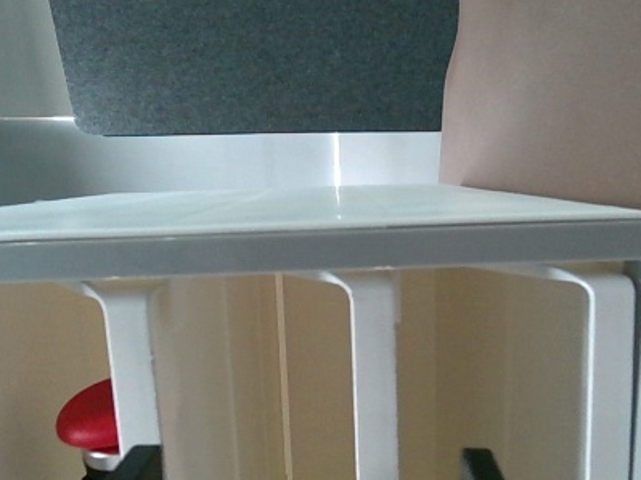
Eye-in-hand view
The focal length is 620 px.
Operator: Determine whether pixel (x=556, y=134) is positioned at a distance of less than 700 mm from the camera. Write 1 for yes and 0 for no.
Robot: 1
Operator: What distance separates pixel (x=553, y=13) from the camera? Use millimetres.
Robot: Roughly 285 mm.
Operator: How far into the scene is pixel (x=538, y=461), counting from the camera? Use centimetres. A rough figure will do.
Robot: 22 cm, roughly.
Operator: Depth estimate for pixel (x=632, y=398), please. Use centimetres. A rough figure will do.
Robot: That's 17 cm.
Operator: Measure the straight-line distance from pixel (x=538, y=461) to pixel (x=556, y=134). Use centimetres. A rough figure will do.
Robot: That's roughly 15 cm.
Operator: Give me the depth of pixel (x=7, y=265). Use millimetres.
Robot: Maybe 157 mm.
